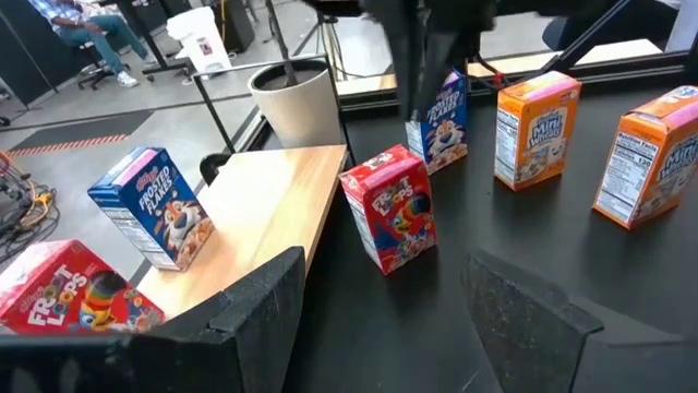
Looking at the red box at (386,187) and the blue cereal box at (144,197), the one closer to the robot's fingers is the red box.
The lateral correction needed for the orange box at (650,165) is to the right.
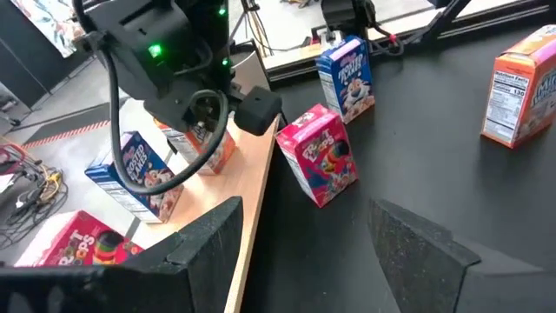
Looking at the red box at (314,142) and the orange box at (522,98), the one closer to the robot's fingers is the red box.
The lateral correction needed for the blue cereal box at (342,62) is to the right.
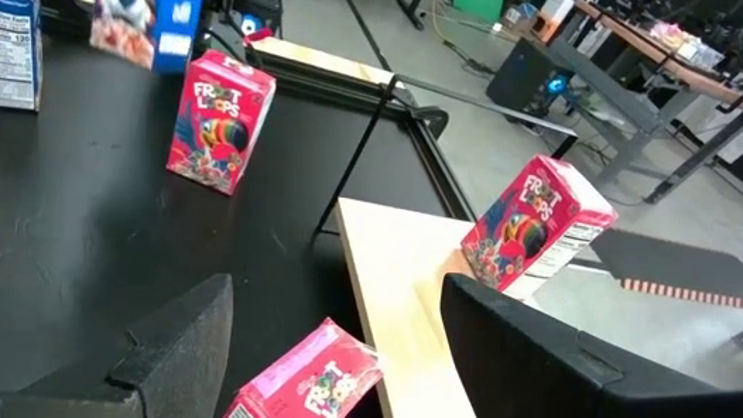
Looking at the red cereal box at (290,407) and the pink box at (228,89), the one closer to the robot's fingers is the red cereal box.
The lateral correction needed for the blue box at (14,58) is to the left.
